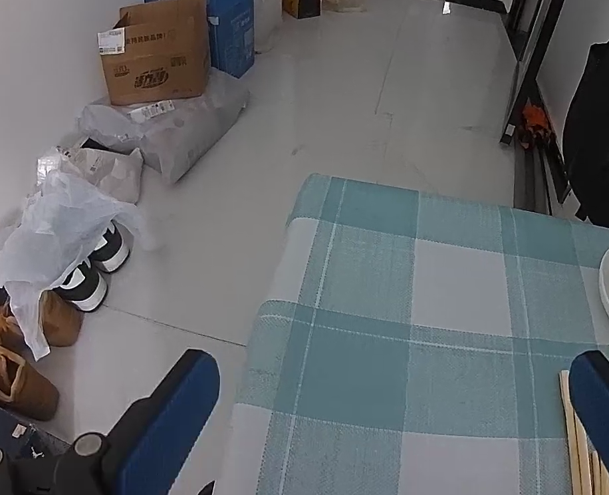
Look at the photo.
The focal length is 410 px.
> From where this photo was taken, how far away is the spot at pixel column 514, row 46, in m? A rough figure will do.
Roughly 1.55 m from the viewpoint.
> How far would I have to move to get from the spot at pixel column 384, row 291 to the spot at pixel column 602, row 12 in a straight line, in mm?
About 1024 mm, straight-line.
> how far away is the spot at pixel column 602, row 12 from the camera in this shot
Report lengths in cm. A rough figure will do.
Somewhere near 71 cm.
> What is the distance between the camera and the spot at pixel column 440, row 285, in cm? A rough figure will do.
It's 27 cm away.
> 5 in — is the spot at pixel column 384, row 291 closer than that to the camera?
Nope
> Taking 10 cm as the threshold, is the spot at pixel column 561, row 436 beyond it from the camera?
Yep
